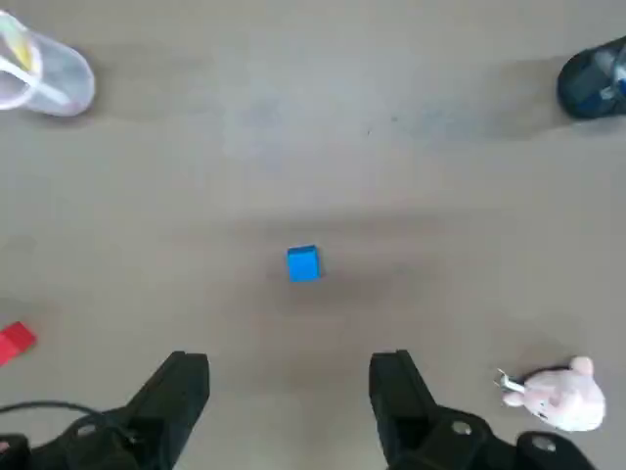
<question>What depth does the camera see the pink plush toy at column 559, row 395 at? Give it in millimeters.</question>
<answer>The depth is 478 millimeters.</answer>
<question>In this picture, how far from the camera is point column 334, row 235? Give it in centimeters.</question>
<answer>49.2 centimeters, roughly.</answer>
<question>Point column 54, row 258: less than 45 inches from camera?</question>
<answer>yes</answer>
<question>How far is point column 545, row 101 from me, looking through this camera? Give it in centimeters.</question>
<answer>It's roughly 45.9 centimeters from the lens.</answer>
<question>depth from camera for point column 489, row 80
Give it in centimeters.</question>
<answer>The camera is 45.4 centimeters from point column 489, row 80.</answer>
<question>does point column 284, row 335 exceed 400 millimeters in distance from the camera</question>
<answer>yes</answer>
